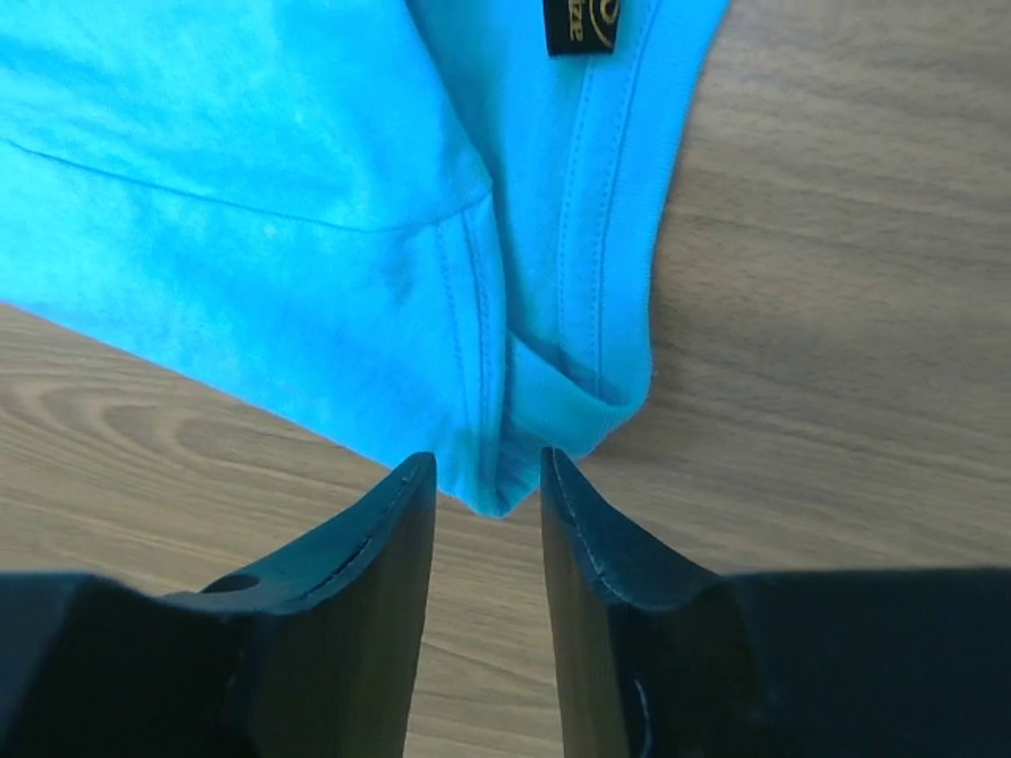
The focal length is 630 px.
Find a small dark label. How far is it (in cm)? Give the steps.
Location: (580, 24)
Endpoints: (547, 27), (616, 27)
Size in the image = 616 - 547 = 69 px
True size ≈ 1.3 cm
Distance = focal length * true size / size in the image = 630 * 1.3 / 69 = 11.9 cm
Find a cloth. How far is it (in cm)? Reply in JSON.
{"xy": [370, 217], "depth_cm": 14.9}
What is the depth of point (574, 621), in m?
0.080
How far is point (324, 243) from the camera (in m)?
0.157
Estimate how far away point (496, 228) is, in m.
0.148
